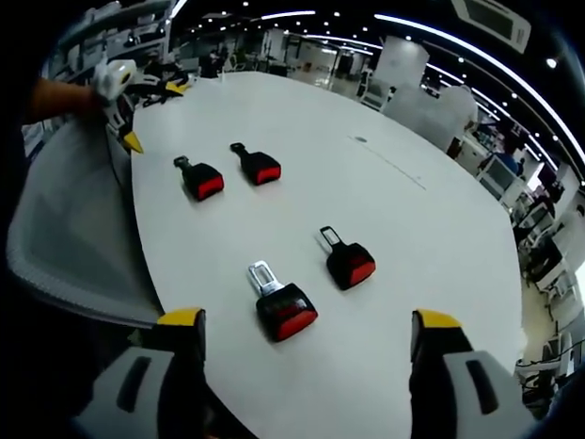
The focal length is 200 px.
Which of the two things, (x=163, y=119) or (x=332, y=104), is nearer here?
(x=163, y=119)

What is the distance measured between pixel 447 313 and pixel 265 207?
0.331 metres

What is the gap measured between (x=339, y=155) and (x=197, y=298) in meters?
0.418

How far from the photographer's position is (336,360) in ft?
0.543

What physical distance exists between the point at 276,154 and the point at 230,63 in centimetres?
521.0

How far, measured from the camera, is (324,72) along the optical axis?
13.511 ft

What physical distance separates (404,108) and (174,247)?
50.91 inches

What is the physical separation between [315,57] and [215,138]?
5423 mm

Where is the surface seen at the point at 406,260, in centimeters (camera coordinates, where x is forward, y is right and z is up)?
(27.0, 17.8, -6.3)

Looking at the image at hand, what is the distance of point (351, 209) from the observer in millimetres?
326

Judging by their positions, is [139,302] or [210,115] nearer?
[139,302]

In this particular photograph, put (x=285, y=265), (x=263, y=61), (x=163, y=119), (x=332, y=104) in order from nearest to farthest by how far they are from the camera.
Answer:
1. (x=285, y=265)
2. (x=163, y=119)
3. (x=332, y=104)
4. (x=263, y=61)

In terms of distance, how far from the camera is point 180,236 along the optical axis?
237 mm

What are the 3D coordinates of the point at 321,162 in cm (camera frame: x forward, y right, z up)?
(41.6, 6.2, 12.4)

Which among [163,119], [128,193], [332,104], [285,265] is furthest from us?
[332,104]

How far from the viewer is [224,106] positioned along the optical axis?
61.3cm

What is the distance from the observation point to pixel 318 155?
17.07 inches

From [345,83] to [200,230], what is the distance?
5388 millimetres

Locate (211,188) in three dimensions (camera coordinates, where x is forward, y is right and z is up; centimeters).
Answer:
(27.8, -12.2, 4.6)

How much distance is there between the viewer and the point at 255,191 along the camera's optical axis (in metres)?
0.317

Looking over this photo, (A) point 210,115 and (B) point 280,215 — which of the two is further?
(A) point 210,115

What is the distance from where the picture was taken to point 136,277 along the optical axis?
0.616ft

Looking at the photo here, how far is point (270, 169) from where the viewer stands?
0.321 meters
